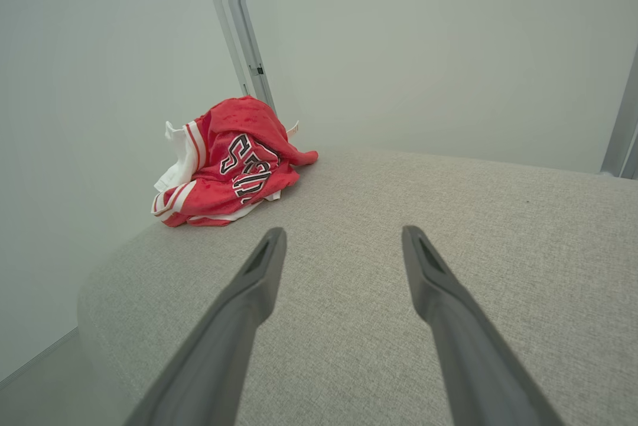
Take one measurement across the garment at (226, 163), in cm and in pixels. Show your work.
True span ≈ 14.7 cm
Opposite edges: (207, 111), (246, 215)
Span in the image = √((246 − 207)² + (215 − 111)²) = 111 px
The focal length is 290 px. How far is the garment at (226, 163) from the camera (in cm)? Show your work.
Distance from the camera = focal length × true span / span in the image = 290 × 14.7 / 111 = 38.4 cm
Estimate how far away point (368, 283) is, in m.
0.261
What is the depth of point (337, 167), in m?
0.489
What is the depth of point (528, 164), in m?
0.654
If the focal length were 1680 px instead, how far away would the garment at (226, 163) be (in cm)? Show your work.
Distance from the camera = focal length × true span / span in the image = 1680 × 14.7 / 111 = 222.5 cm
